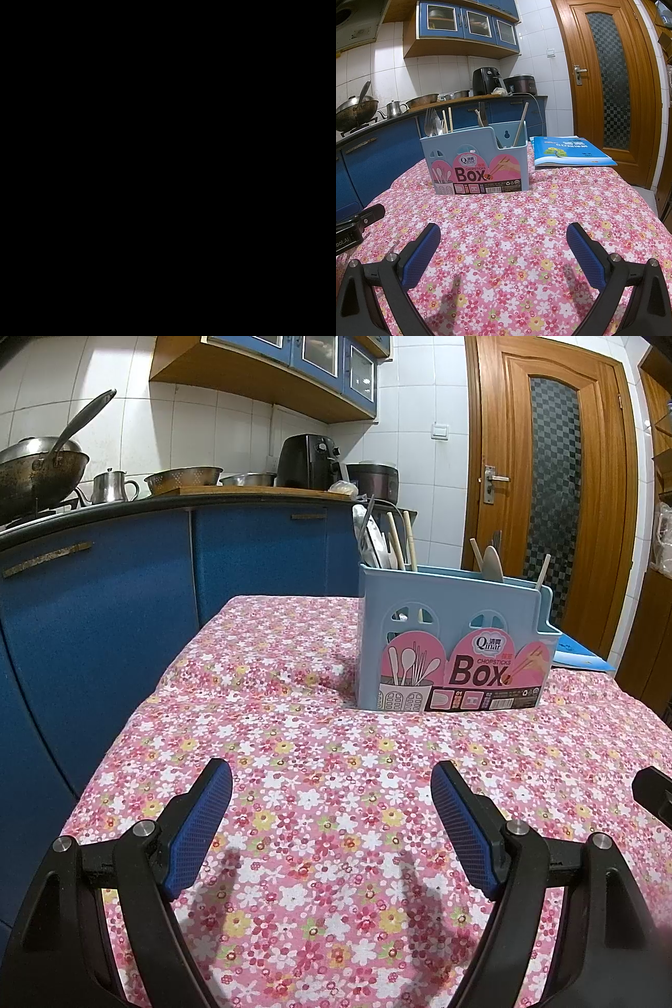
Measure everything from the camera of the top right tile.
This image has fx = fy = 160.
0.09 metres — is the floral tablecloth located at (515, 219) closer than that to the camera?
No
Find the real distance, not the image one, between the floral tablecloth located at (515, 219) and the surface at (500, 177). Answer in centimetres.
They're about 8.3 centimetres apart.
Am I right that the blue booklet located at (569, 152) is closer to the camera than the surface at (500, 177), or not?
No
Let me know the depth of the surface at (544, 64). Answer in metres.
1.286 metres, roughly.
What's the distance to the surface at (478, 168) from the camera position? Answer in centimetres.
It's roughly 25.1 centimetres from the lens.
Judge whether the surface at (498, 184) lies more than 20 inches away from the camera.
No
